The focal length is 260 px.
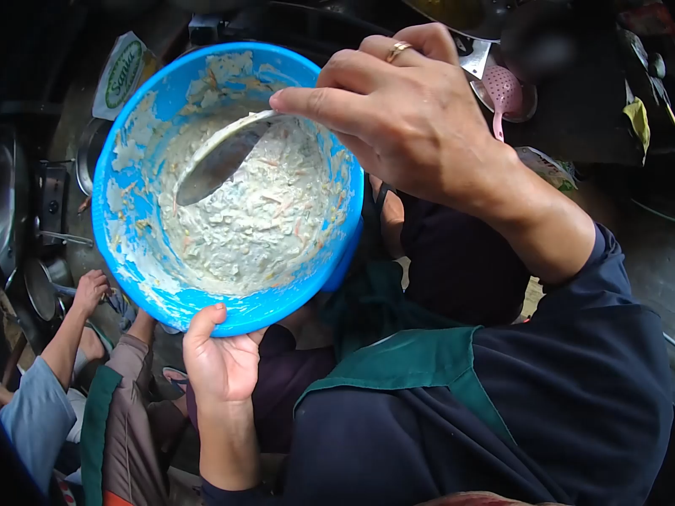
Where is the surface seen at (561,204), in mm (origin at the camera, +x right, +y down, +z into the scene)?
(171, -40, 142)

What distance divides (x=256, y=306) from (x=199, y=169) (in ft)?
0.472

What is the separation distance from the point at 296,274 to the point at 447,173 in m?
0.195

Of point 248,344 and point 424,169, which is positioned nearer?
point 424,169

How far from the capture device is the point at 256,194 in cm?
28.7

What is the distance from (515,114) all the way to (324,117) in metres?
0.751

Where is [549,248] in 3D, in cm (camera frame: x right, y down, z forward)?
(16.3, -0.5, 15.1)

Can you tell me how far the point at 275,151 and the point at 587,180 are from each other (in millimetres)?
1237

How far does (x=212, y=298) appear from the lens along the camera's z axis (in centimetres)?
27.0

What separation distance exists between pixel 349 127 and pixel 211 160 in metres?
0.123

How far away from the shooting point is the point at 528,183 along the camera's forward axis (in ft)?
0.435

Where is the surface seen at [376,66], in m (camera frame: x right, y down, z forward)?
(0.016, -0.092, 0.102)

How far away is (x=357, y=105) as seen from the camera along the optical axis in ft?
0.347

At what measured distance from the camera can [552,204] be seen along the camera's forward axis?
0.457 ft

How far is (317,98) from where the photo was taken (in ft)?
0.370

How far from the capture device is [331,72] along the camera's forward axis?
11.4 cm

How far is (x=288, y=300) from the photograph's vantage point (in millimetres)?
240

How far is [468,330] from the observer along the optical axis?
213mm

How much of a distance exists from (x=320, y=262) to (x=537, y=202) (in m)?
0.198
